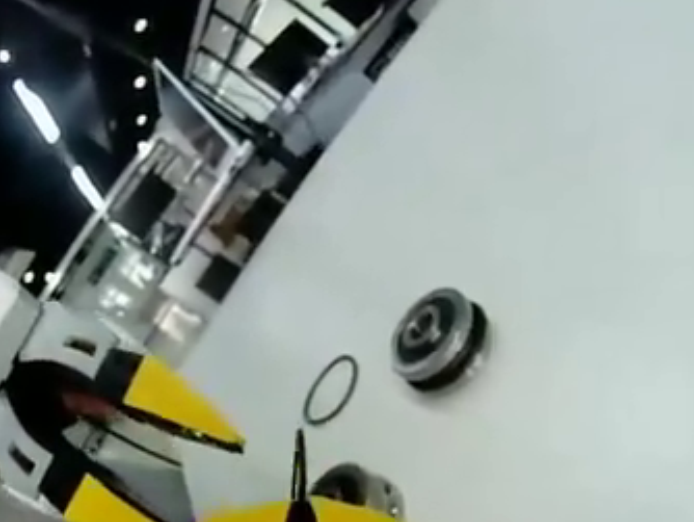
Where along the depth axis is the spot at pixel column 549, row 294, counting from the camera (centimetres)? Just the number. 15.7
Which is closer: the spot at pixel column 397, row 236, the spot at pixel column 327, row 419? spot at pixel column 327, row 419
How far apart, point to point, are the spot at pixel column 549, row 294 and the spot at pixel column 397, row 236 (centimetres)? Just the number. 15.4
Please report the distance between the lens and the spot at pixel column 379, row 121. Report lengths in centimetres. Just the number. 58.1
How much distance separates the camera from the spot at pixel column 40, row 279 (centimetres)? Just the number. 456.3
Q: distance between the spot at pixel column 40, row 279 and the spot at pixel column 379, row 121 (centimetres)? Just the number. 557.6
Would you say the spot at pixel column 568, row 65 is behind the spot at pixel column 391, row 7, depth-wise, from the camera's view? No.
